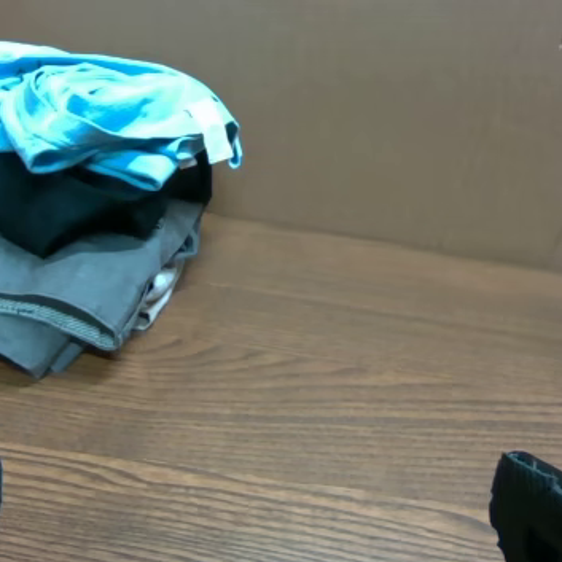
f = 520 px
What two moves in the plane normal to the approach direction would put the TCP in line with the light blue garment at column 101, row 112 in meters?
left: 0.095 meters, up: 0.028 meters
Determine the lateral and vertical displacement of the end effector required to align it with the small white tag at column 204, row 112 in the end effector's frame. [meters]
left: 0.034 meters, up: 0.020 meters
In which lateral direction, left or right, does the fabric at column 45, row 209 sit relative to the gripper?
left
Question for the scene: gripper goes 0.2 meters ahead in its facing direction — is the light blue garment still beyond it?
yep
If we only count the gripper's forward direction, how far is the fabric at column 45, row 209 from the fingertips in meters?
0.240 meters
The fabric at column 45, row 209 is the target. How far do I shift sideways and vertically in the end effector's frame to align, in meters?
left: 0.128 meters, down: 0.026 meters
